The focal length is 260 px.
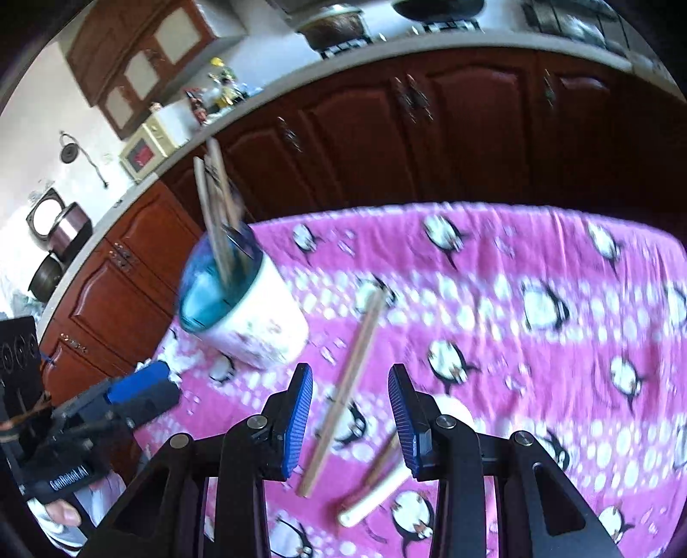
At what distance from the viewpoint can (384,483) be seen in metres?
0.181

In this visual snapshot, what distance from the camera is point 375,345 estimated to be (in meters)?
0.270

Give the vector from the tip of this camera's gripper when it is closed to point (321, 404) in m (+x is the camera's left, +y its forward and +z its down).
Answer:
(0.025, 0.121, 0.062)

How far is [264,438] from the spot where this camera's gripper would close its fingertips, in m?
0.063

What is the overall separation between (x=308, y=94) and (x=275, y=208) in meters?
0.532

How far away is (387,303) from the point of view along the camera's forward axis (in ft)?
0.958

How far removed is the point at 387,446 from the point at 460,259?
198 mm

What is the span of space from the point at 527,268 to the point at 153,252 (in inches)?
53.67

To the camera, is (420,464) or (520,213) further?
(520,213)

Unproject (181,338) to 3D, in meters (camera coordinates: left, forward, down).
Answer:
(0.296, 0.410, 0.059)

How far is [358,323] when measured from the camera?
292 millimetres

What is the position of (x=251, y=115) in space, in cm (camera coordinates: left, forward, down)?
(32.3, 69.4, -64.9)

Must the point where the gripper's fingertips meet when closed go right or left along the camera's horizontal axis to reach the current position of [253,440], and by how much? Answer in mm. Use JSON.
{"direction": "left", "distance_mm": 29}

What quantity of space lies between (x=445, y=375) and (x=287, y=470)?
188 millimetres

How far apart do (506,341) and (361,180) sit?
0.803 meters

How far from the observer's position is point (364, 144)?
73.8cm

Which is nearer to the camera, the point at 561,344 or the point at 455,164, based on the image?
the point at 561,344

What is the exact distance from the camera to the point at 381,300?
0.298 meters

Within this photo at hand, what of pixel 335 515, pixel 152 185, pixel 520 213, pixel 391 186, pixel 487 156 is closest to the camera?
pixel 335 515

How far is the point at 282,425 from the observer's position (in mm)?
79

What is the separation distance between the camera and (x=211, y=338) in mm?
224

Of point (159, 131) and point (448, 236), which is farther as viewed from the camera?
point (159, 131)

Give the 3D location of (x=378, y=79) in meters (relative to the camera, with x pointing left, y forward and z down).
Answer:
(-0.090, 0.536, -0.633)

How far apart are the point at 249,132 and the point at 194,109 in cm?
56.7

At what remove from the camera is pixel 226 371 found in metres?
0.324

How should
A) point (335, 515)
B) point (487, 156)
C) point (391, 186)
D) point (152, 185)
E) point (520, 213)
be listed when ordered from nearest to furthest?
point (335, 515)
point (520, 213)
point (487, 156)
point (391, 186)
point (152, 185)

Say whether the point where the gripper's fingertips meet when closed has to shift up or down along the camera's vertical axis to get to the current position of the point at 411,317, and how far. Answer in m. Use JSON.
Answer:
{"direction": "up", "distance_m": 0.024}
